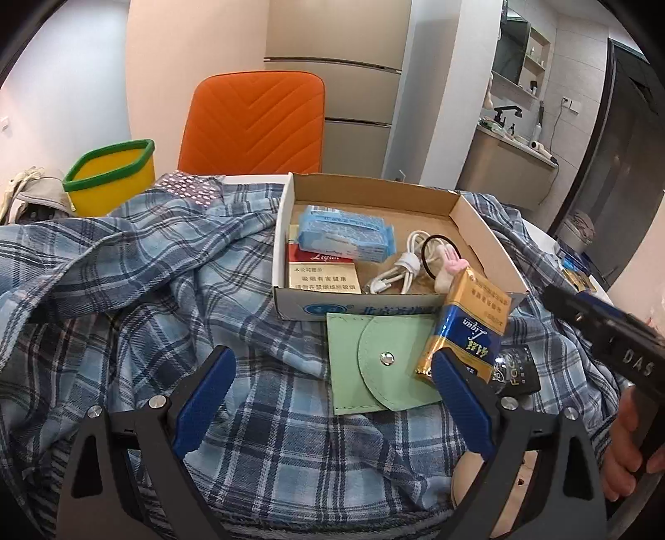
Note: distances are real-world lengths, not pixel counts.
**Straight-line distance, point (503, 123) to point (187, 252)?**
201.5 centimetres

**How far is point (392, 340) from point (301, 209)?**
19.6 centimetres

**Which of these two is further from the camera: point (278, 282), point (363, 487)?**
Point (278, 282)

**How far would I have to move to get from point (278, 282) to point (368, 141) in a straight line?**
96.4 centimetres

**For this image, determine the depth of point (187, 252).**
20.2 centimetres

